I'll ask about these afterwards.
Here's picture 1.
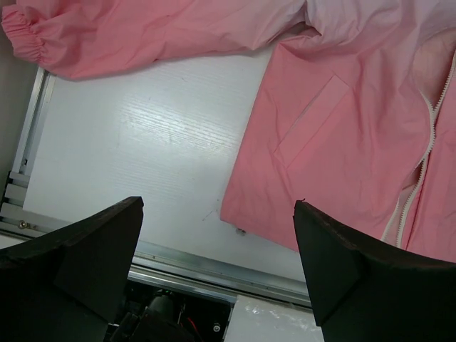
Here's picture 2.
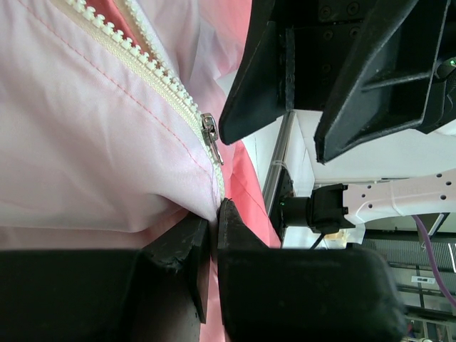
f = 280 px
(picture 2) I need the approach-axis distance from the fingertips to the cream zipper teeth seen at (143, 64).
0.5 in more.
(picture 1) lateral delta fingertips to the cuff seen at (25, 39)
9.7 in left, approximately.
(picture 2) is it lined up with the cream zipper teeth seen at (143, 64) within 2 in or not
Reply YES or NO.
NO
